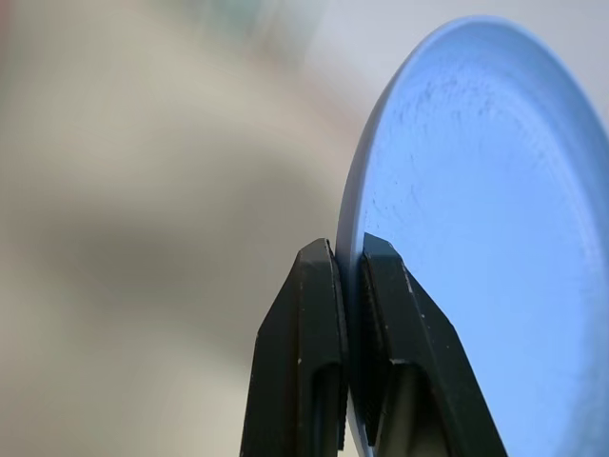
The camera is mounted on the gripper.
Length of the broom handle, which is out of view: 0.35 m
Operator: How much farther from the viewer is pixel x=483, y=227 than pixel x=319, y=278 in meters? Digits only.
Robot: 0.079
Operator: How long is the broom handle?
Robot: The broom handle is 0.35 m long.
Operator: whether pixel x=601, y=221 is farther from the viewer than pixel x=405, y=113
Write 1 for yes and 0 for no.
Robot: 1
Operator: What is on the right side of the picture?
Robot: It is a round blue dish, like a plate, seen at an angle.
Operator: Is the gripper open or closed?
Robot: The gripper is closed on the rim of an object.
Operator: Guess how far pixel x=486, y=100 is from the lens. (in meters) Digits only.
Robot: 0.154
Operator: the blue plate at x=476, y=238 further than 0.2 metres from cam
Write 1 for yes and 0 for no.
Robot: 0
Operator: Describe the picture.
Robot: A dark two-fingered gripper holds a blue plate-like dish by its edge above a blurry, pale beige background.
